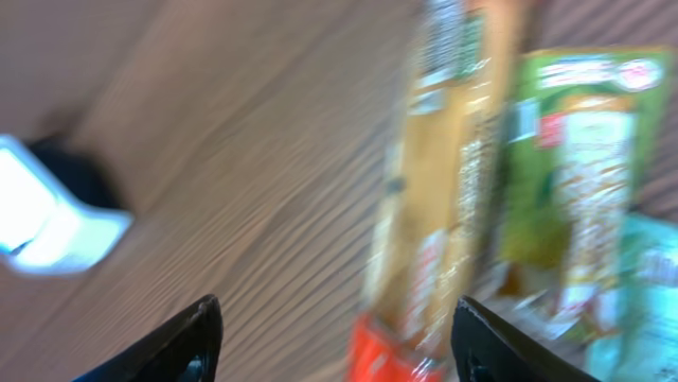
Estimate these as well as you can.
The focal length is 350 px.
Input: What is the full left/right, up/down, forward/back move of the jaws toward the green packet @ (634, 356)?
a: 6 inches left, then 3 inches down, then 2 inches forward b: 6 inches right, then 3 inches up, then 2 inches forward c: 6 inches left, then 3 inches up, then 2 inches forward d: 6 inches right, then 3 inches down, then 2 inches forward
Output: d
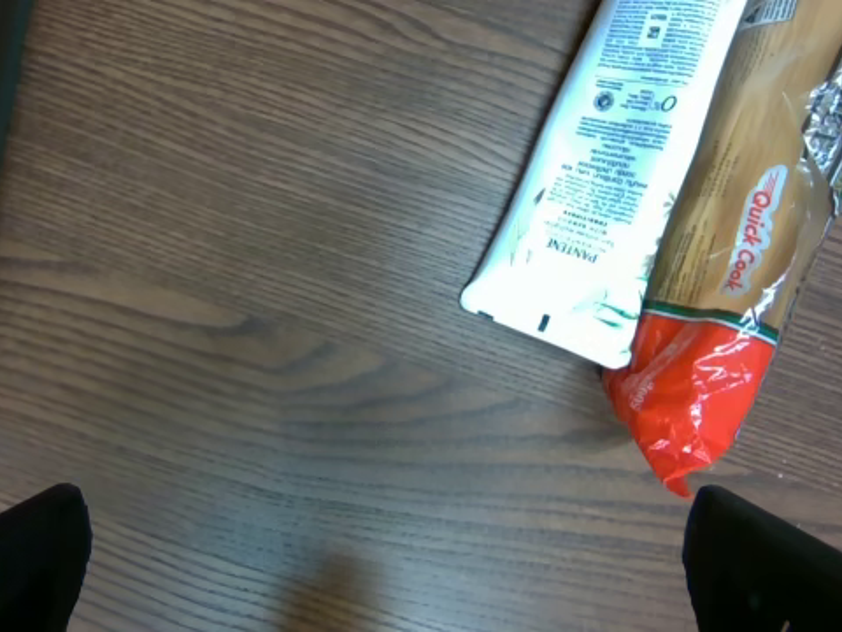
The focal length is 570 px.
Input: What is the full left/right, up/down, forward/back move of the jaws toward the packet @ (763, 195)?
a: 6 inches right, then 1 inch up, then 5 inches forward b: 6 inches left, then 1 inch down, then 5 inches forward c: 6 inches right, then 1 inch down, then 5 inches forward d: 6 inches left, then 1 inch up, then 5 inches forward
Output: a
